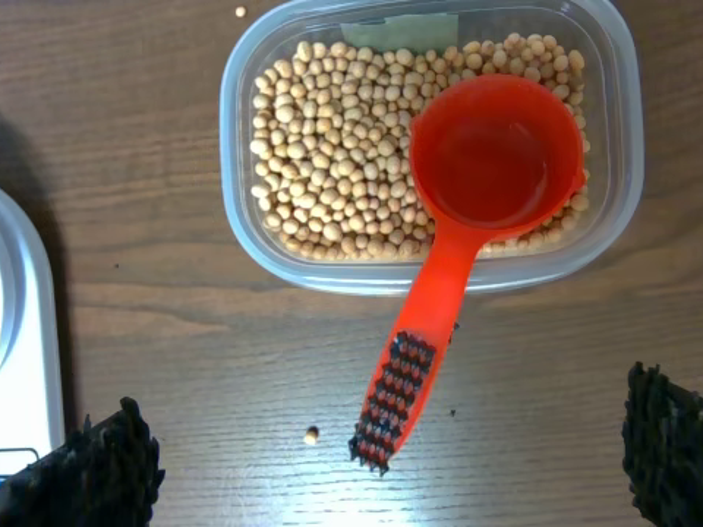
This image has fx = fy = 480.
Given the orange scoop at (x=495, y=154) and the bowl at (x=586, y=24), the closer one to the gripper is the orange scoop.
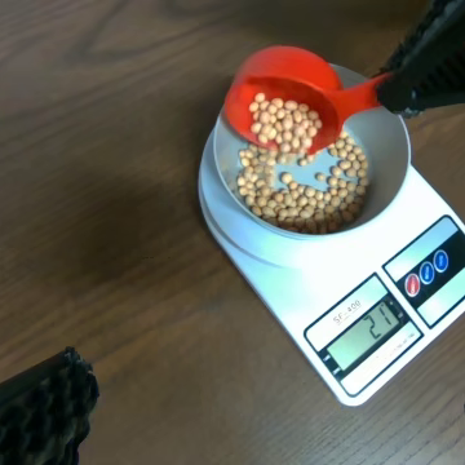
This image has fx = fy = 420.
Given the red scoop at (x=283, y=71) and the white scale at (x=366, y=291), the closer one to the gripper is the red scoop.
